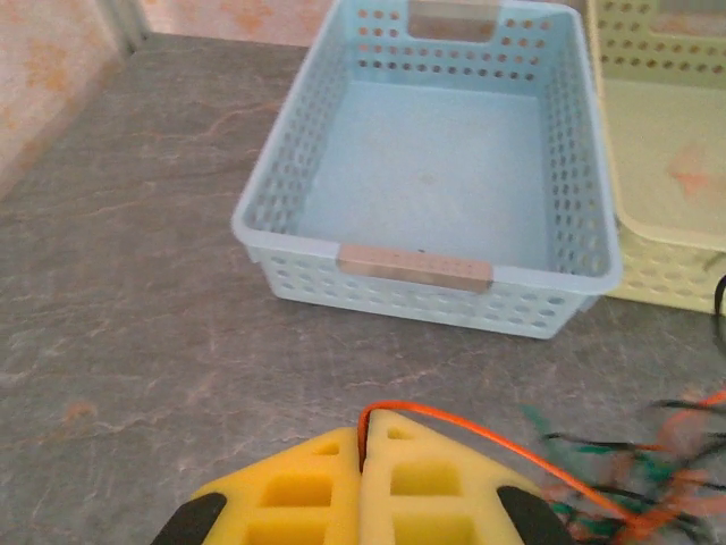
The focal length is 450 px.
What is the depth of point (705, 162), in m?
0.379
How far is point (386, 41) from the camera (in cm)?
42.1
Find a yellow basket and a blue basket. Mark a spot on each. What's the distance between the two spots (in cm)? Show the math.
Yellow basket: at (661, 76), depth ≈ 43.5 cm
Blue basket: at (429, 184), depth ≈ 37.2 cm
Gap in the image plane ≈ 26.7 cm
Depth gap = 43.5 - 37.2 = 6.3 cm
Total distance = sqrt(gap in the image plane^2 + depth gap^2) = sqrt(26.7^2 + 6.3^2) = 27.4 cm
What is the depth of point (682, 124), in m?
0.408
